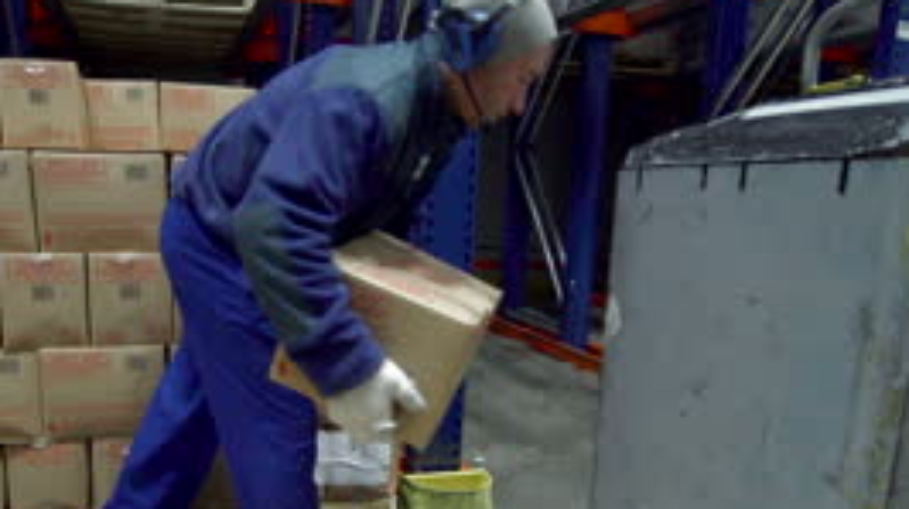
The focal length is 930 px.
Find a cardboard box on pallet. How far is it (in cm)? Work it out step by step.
Pixel: (411, 322)
Edge pixels: (370, 237), (445, 411)
Apparent size = sqrt((445 - 370)**2 + (411 - 237)**2) = 189 px
Real size ~ 39.5 cm
Distance = focal length * real size / apparent size = 930 * 39.5 / 189 = 194.4 cm
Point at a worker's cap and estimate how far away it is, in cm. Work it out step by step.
Pixel: (497, 15)
Edge pixels: (442, 1), (555, 29)
Apparent size = sqrt((555 - 442)**2 + (29 - 1)**2) = 116 px
Real size ~ 25.3 cm
Distance = focal length * real size / apparent size = 930 * 25.3 / 116 = 202.8 cm
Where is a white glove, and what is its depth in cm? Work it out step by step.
Pixel: (374, 404)
Edge pixels: (333, 421), (411, 384)
Apparent size = sqrt((411 - 333)**2 + (421 - 384)**2) = 86 px
Real size ~ 17.9 cm
Distance = focal length * real size / apparent size = 930 * 17.9 / 86 = 193.6 cm
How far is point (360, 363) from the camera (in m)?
1.87
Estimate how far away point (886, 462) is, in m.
1.47
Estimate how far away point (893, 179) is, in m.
1.38
